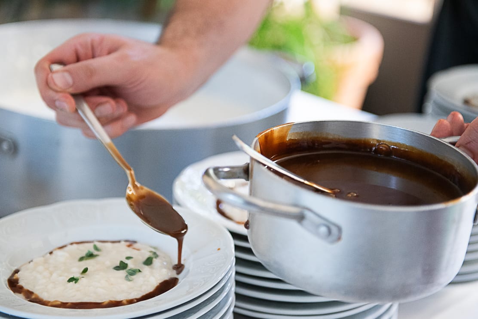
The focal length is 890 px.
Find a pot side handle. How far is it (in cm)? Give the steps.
Pixel: (267, 206)
Opposite edges: (203, 173), (340, 237)
Size in pixels = sqrt((340 - 203)^2 + (237 - 173)^2) = 151 px
Actual size ≈ 10.7 cm
Distance from the camera = focal length * actual size / size in pixels = 890 * 10.7 / 151 = 63.1 cm
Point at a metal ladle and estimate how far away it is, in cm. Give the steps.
Pixel: (276, 166)
Opposite edges: (232, 139), (334, 195)
Size in pixels = sqrt((334 - 232)^2 + (195 - 139)^2) = 116 px
Actual size ≈ 8.8 cm
Distance from the camera = focal length * actual size / size in pixels = 890 * 8.8 / 116 = 67.5 cm
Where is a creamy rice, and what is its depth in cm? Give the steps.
Pixel: (97, 272)
Opposite edges: (18, 278), (172, 267)
Size in pixels = sqrt((172 - 18)^2 + (278 - 267)^2) = 154 px
Actual size ≈ 13.8 cm
Distance from the camera = focal length * actual size / size in pixels = 890 * 13.8 / 154 = 79.8 cm
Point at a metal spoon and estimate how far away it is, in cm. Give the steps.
Pixel: (139, 192)
Opposite edges: (73, 96), (183, 267)
Size in pixels = sqrt((183 - 73)^2 + (267 - 96)^2) = 203 px
Actual size ≈ 19.7 cm
Distance from the camera = focal length * actual size / size in pixels = 890 * 19.7 / 203 = 86.4 cm
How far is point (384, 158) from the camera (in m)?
0.754
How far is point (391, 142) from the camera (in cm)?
74.8
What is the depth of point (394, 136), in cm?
74.3
